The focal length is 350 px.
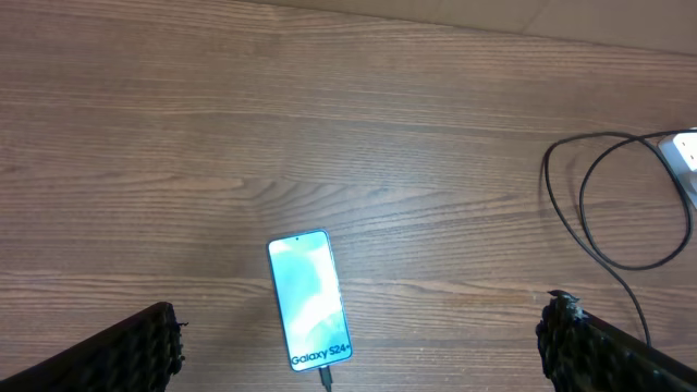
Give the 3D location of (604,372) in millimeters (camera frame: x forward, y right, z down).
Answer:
(72, 53, 37)

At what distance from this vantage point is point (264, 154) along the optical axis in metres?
0.46

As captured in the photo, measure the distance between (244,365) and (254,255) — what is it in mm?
128

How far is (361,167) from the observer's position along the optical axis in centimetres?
47.4

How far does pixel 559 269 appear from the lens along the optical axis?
0.49 m

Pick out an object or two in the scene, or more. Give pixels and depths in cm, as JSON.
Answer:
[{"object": "phone", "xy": [310, 302], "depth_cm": 42.7}]

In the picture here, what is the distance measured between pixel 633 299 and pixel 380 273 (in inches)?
14.37

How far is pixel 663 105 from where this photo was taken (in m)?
0.56

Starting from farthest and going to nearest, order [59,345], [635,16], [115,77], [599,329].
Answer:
[635,16], [115,77], [59,345], [599,329]

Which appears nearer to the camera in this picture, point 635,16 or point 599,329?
point 599,329

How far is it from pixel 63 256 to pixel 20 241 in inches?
1.99

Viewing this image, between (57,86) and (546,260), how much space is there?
67.9cm

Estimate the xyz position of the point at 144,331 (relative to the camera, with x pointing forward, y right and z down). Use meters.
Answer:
(0.074, -0.043, 0.029)

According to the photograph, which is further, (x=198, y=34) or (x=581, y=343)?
(x=198, y=34)

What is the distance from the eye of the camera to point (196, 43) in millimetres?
474

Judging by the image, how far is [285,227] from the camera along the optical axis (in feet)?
1.47

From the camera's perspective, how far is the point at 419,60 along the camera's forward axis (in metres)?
0.52

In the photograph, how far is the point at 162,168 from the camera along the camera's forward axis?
43.9 centimetres
